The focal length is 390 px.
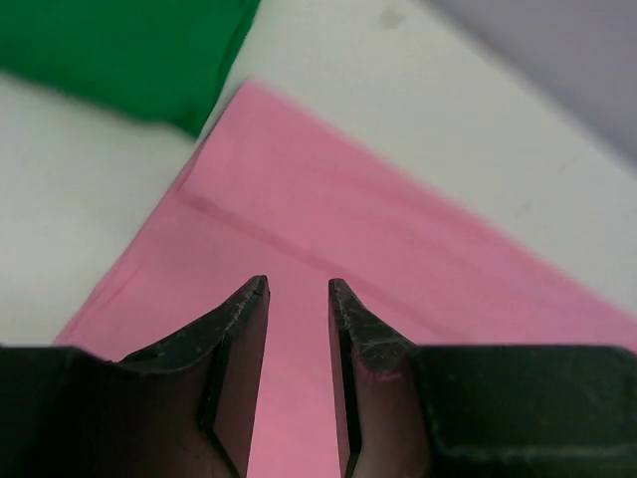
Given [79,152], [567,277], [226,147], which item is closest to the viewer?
[79,152]

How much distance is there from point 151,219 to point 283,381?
17.3 cm

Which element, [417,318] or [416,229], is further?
[416,229]

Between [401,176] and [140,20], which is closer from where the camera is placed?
[140,20]

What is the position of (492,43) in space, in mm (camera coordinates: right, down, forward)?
(223, -245, 476)

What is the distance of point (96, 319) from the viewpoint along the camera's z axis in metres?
0.291

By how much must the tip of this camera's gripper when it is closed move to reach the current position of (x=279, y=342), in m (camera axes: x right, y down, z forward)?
(-0.021, 0.067, 0.180)

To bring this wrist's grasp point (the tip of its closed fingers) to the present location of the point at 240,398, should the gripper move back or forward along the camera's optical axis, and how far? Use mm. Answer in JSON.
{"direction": "back", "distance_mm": 49}

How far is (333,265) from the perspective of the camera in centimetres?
36.6

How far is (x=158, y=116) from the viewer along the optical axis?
31.7cm

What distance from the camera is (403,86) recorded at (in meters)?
0.459

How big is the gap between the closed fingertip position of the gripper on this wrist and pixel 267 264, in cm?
19.9

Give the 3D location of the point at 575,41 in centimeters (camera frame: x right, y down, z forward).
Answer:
(29.5, -22.4, 43.0)

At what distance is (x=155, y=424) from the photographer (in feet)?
0.183

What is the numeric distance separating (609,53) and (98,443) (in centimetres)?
56.8

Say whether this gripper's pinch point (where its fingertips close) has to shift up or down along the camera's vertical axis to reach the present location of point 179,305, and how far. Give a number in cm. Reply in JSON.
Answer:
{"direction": "down", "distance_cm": 3.3}

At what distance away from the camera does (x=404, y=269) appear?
38.9 cm

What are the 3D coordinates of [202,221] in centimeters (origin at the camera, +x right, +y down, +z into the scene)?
(-9.4, -1.8, 33.8)

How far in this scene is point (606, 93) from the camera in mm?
461

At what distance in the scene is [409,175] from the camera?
42.4cm

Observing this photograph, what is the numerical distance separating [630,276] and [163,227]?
55.9 cm

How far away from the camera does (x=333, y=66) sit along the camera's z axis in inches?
17.06

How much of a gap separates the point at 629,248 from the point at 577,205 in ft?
0.307

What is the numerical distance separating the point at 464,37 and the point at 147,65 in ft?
1.265

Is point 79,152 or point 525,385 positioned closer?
point 525,385

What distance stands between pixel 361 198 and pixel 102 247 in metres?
0.239

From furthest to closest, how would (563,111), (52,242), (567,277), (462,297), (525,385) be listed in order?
(563,111) > (567,277) > (462,297) > (52,242) > (525,385)
